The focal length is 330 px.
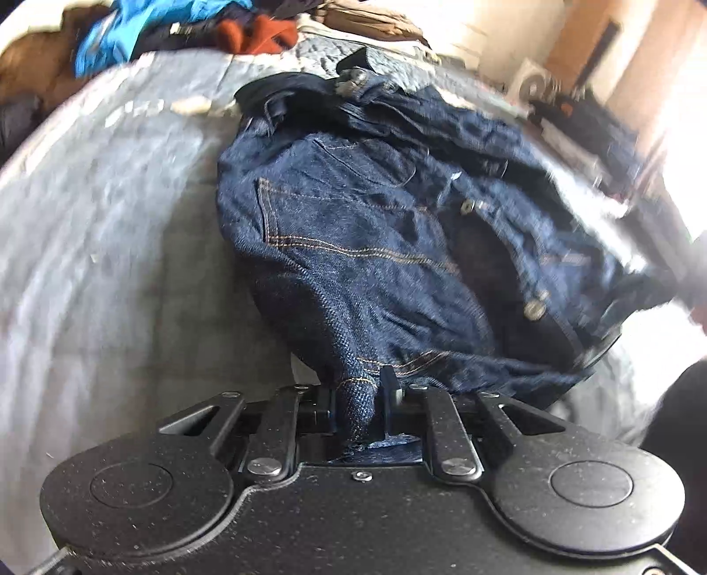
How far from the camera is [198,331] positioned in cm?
17.5

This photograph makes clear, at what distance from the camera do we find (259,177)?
0.863 feet

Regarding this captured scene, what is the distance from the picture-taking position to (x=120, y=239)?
19.1 centimetres

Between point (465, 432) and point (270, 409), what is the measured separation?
0.052 m

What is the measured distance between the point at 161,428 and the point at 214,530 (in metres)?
0.040

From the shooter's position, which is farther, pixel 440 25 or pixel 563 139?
pixel 440 25

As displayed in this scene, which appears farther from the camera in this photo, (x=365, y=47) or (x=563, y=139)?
(x=563, y=139)

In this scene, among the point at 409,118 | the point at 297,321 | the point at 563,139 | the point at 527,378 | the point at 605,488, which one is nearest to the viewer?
the point at 605,488

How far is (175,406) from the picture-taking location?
14.4 cm

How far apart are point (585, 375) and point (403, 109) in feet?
1.171

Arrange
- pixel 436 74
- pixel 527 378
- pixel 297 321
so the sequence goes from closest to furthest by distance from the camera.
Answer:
pixel 297 321, pixel 527 378, pixel 436 74

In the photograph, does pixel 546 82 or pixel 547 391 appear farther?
pixel 546 82

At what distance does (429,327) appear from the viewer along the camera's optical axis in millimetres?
227

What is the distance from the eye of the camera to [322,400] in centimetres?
10.4

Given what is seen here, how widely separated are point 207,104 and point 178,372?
37.2 centimetres

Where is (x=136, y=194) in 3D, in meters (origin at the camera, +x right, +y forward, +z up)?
(-0.189, 0.221, 0.081)

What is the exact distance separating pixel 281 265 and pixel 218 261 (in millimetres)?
70

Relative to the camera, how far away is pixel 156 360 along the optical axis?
15.4 cm

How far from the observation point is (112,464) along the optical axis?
49 mm

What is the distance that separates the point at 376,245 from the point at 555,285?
22.0cm

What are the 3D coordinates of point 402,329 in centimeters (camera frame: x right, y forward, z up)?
(2.6, 21.8, -2.5)

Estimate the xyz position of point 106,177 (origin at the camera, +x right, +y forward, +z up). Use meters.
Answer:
(-0.235, 0.222, 0.105)

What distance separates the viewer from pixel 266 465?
6.0 centimetres
